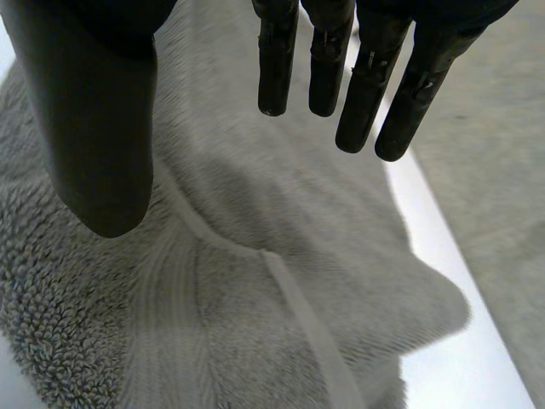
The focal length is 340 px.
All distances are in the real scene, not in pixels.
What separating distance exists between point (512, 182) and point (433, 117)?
7.32 inches

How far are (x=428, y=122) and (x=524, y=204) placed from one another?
222 millimetres

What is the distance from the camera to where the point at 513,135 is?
52.1 centimetres

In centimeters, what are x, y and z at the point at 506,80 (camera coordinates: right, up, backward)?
(38.8, 19.9, -54.5)

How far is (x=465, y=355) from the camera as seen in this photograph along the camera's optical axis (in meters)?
0.41

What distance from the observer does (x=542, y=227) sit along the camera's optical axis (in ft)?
1.54

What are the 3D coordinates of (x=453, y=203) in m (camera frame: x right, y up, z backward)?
(0.313, -0.003, -0.567)

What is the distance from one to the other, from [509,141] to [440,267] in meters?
0.23

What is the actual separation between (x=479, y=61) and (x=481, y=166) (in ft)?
0.64

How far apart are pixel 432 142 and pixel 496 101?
0.381 ft

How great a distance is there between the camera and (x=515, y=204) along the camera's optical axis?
1.639 ft

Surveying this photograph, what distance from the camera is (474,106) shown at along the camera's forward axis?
1.884ft

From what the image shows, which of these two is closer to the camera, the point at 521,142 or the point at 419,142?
the point at 521,142

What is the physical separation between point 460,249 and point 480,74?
306mm

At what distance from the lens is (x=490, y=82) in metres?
0.56

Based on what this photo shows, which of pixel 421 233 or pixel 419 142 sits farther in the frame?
pixel 419 142

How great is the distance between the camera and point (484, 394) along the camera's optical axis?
0.39 m

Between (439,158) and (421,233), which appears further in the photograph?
(439,158)

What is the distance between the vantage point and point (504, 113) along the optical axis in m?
0.54

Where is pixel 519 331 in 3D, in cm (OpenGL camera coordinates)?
(34.9, -18.1, -46.5)

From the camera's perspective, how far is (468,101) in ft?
1.92
